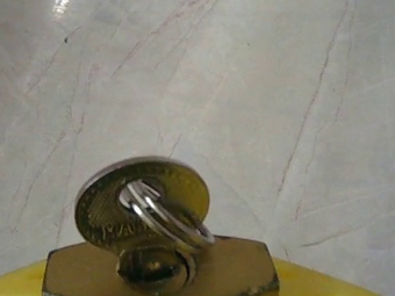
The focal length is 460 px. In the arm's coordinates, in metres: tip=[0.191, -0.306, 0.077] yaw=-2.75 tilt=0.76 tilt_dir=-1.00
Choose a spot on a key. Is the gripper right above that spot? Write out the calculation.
Key: pixel (107, 205)
Going straight down, the gripper lands at: (159, 279)
Gap right in the image ≈ -0.001 m
Gap up in the image ≈ 0.012 m
Image right, in the arm's axes = (cos(yaw), sin(yaw)) = (cos(-2.75), sin(-2.75)) = (-0.924, -0.382)
Image up, in the arm's axes = (-sin(yaw), cos(yaw)) = (0.382, -0.924)
Move = gap right * image right + gap up * image up = -0.001 * (-0.924, -0.382) + 0.012 * (0.382, -0.924) = (0.006, -0.011) m
New position = tip + move = (0.191, -0.306) + (0.006, -0.011) = (0.197, -0.317) m
Length of the move = sqrt(0.006^2 + (-0.011)^2) = 0.013 m
Lined up (within 0.02 m)? 0.013 < 0.02, so yes
